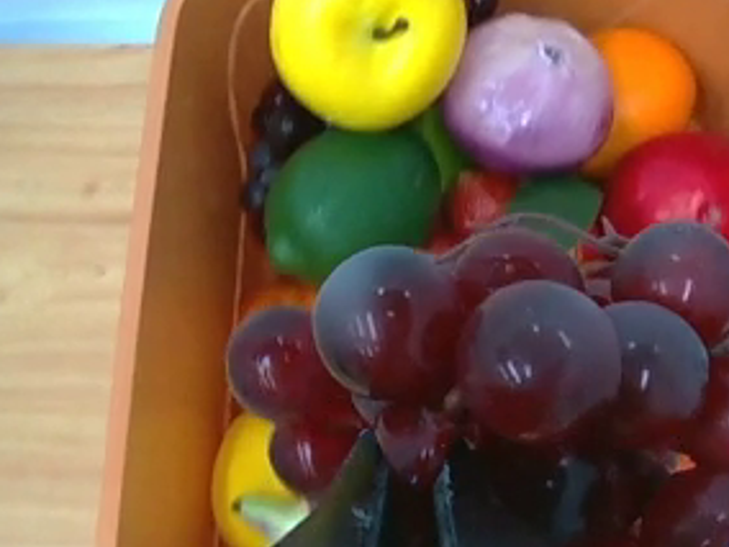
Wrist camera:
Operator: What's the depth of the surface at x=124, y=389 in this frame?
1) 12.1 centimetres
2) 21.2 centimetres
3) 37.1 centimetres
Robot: 3
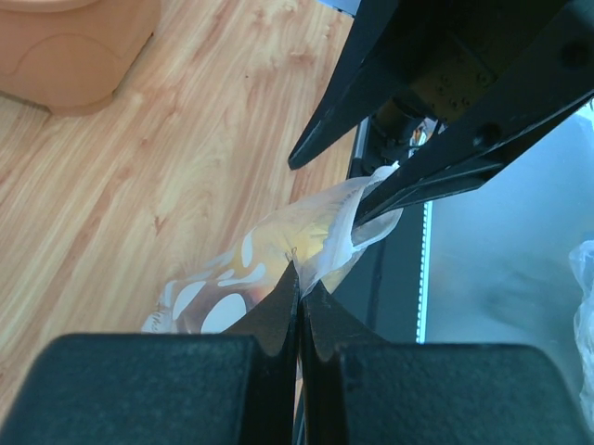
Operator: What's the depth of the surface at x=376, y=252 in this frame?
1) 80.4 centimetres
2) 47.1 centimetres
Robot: 2
